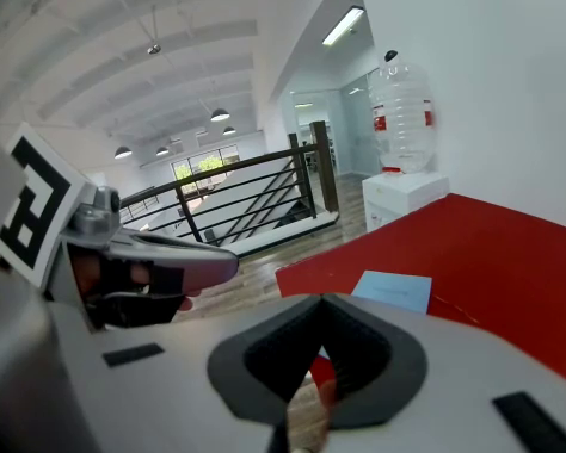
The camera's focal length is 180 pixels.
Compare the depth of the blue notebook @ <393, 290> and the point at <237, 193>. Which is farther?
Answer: The point at <237, 193>
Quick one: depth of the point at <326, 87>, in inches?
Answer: 148.5 in
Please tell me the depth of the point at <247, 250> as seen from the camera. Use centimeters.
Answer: 216.3 cm
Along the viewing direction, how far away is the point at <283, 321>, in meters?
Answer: 0.080 m
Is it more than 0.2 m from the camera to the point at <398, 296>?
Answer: Yep
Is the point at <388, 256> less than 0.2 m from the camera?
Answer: Nope
